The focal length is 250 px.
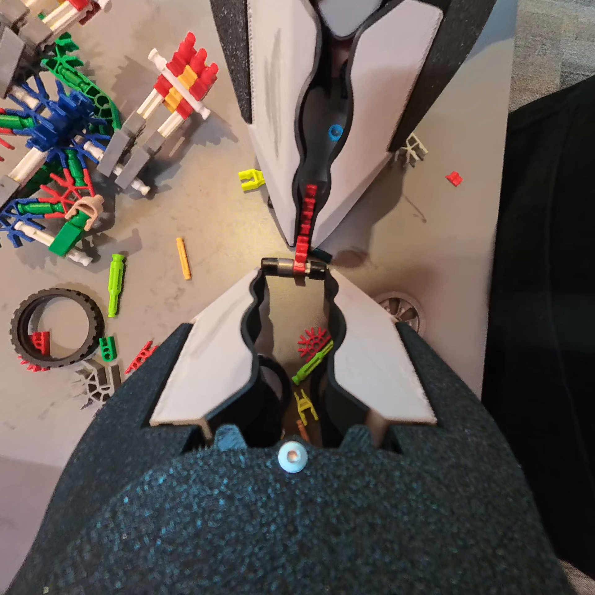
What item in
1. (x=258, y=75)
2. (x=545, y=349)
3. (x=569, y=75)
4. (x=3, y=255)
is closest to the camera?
(x=258, y=75)

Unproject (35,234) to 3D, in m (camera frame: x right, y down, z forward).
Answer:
(-0.138, -0.033, 0.131)

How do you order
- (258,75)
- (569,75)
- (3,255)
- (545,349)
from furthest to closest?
(569,75) > (3,255) > (545,349) > (258,75)

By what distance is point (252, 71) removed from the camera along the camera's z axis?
95mm

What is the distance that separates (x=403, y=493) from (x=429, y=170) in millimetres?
181

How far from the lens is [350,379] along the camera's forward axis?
0.072 meters

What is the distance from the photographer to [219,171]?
0.157 metres

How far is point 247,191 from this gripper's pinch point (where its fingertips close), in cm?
6.1

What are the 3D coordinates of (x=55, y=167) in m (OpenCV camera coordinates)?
(-0.132, -0.071, 0.136)

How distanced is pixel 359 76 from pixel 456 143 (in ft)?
0.371

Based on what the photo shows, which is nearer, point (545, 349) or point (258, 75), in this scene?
point (258, 75)

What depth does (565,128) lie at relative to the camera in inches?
5.44

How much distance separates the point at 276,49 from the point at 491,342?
19.0cm

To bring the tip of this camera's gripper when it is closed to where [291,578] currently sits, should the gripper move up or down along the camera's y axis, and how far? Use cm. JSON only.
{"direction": "down", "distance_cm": 5.7}

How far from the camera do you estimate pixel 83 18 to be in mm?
119

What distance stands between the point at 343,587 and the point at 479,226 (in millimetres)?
192

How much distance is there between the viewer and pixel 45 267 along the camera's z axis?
0.149m

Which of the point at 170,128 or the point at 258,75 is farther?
the point at 170,128

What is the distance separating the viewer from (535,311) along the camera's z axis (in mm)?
132

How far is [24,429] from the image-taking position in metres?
0.145

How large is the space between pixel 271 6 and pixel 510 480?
0.149m

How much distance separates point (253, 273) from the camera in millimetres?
123

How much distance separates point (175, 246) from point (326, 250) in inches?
3.68

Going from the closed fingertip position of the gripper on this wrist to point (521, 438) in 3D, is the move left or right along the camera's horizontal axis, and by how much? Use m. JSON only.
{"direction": "right", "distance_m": 0.127}

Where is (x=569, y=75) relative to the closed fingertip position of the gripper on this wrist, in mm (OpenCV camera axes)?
(1342, -1081, 1081)

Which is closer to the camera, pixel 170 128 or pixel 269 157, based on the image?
pixel 269 157

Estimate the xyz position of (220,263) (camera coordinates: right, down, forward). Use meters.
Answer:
(-0.048, -0.021, 0.155)
